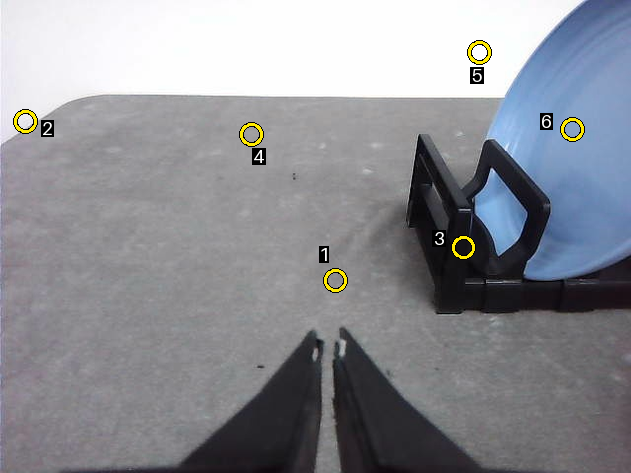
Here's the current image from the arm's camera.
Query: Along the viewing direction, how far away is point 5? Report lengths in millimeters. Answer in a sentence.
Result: Its depth is about 683 mm.
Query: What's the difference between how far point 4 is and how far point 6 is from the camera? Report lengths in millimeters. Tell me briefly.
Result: Approximately 242 mm.
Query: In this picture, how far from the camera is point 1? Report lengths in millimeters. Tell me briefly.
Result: Depth: 326 mm.
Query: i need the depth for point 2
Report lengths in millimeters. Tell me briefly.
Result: Approximately 735 mm.
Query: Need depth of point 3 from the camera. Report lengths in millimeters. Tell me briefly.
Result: Approximately 271 mm.
